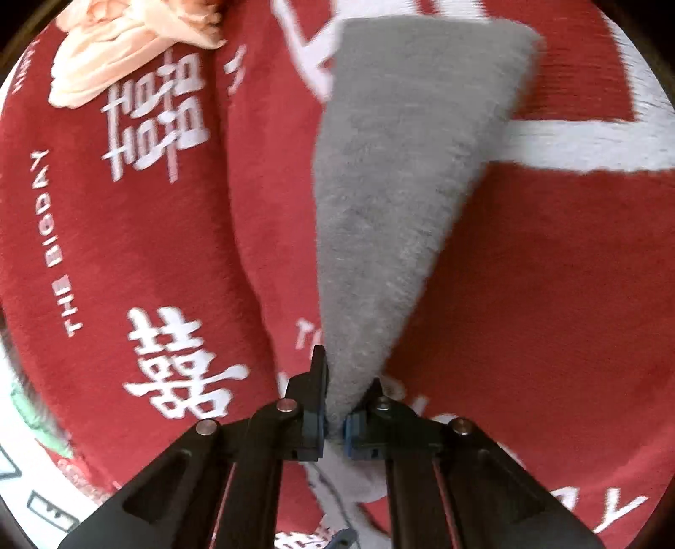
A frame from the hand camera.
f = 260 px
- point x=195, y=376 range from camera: 299 mm.
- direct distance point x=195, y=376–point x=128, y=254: 179 mm.
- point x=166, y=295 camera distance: 261 mm.
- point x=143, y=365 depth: 273 mm.
